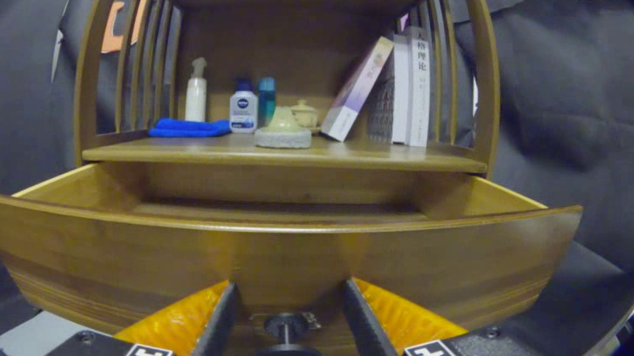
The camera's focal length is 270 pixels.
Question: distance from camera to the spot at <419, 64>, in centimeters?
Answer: It's roughly 43.3 centimetres from the lens.

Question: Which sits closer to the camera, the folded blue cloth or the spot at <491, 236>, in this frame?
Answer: Pretty sure it's the spot at <491, 236>.

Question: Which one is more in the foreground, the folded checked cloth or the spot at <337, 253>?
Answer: The camera can't see the folded checked cloth from here.

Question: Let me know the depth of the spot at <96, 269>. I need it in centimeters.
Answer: 11.8 centimetres from the camera.

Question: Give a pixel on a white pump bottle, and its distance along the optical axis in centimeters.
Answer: <196, 91>, 52.2 centimetres

